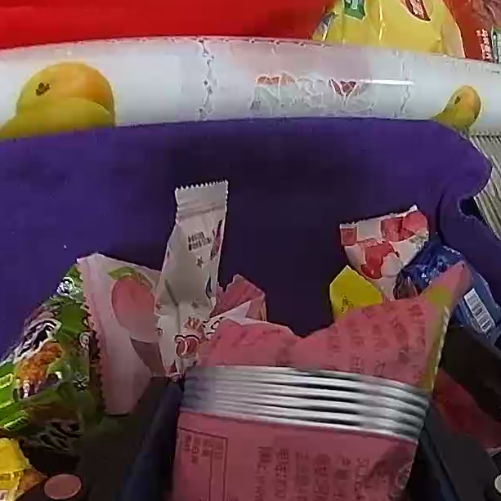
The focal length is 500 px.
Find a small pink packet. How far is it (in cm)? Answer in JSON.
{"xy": [187, 281], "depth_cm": 14.3}
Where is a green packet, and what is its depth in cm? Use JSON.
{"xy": [42, 395], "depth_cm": 12.6}
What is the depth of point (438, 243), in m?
0.258
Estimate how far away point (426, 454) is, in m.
0.086
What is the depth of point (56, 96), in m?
0.173
